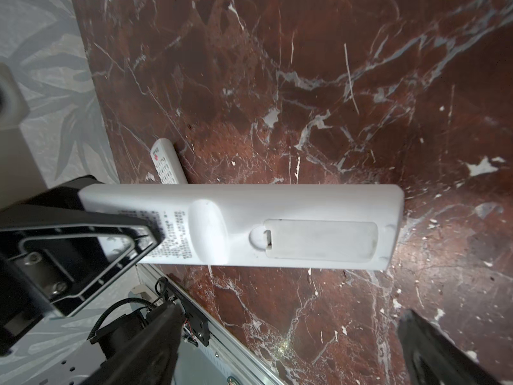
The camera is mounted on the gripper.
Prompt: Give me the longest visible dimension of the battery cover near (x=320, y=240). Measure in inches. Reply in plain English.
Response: Physically, the battery cover near (x=320, y=240) is about 2.3 in in length.

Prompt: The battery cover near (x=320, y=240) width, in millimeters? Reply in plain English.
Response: A gripper closing on the battery cover near (x=320, y=240) needs an opening of about 21 mm.

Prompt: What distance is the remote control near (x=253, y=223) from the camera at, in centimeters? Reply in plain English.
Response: Looking through the camera, the remote control near (x=253, y=223) is about 11.5 cm away.

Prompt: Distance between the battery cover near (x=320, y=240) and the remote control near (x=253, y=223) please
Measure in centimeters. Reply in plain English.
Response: Measured point to point, the battery cover near (x=320, y=240) and the remote control near (x=253, y=223) are 3.6 cm apart.

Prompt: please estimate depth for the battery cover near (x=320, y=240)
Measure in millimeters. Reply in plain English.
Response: From where the picture was taken, the battery cover near (x=320, y=240) is about 112 mm away.

